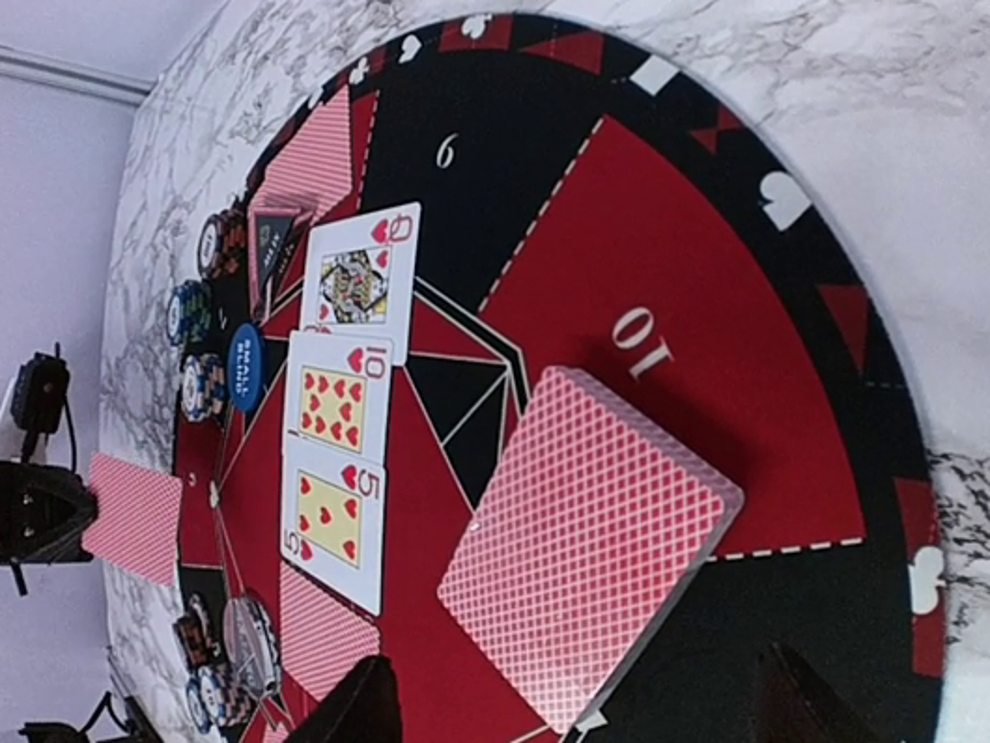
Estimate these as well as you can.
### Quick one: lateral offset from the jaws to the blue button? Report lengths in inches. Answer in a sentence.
The horizontal offset in the image from the tool tip to the blue button is 7.1 inches to the left.

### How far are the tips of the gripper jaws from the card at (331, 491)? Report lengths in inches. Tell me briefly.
The card at (331, 491) lies roughly 7.9 inches from the fingertips.

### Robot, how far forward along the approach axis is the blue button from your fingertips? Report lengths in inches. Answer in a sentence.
Ignoring sideways offset, the blue button is ahead of the fingertips along the gripper's pointing direction by 9.0 inches.

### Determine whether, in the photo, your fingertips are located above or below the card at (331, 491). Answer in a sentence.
In the photo, the fingertips are below the card at (331, 491).

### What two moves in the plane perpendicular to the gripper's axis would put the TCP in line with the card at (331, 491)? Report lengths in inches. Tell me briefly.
Shift 4.1 inches to the left and 3.1 inches down.

